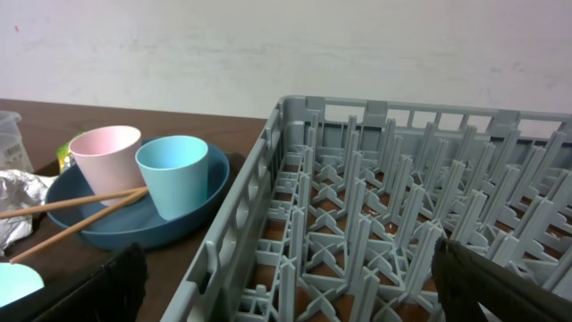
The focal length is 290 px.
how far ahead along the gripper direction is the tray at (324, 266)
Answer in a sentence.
The approach-axis offset between the TCP and the tray at (324, 266) is 14.5 cm.
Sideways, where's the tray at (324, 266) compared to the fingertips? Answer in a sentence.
I need to move sideways to line up with the tray at (324, 266), and the move is 4.0 cm to the right.
